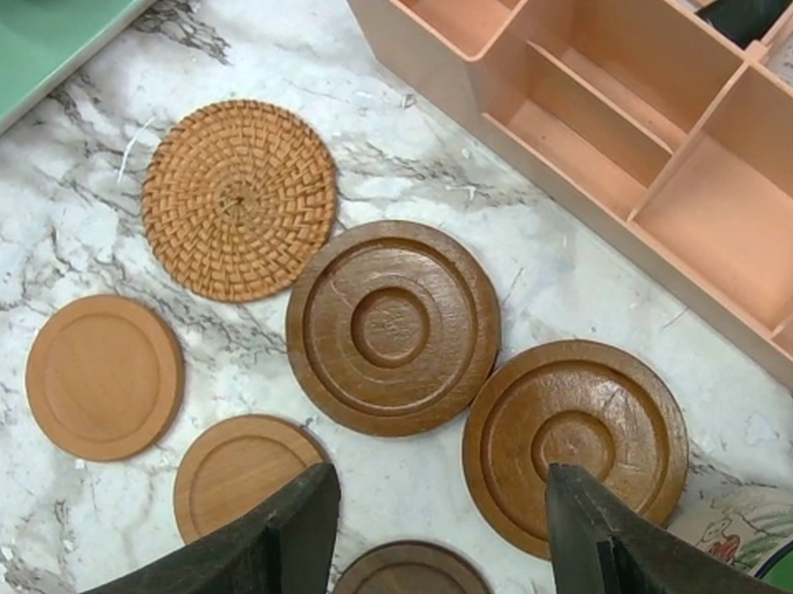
I'd like to know the width of the woven coaster at pixel (239, 209). about 11 centimeters
Between the woven coaster at pixel (239, 209) and the green-lined cup at pixel (783, 553), how far is it? about 30 centimeters
